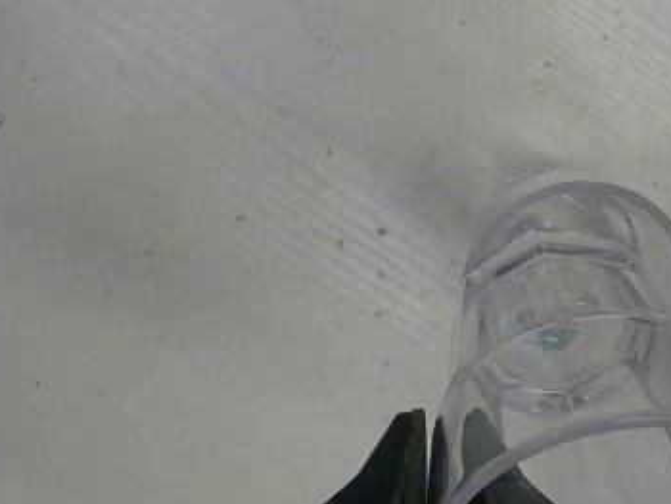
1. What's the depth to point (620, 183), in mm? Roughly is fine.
254
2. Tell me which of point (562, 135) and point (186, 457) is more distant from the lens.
point (186, 457)
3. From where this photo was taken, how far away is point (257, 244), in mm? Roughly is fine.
276
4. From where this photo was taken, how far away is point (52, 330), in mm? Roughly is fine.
296
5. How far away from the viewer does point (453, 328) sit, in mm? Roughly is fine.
278
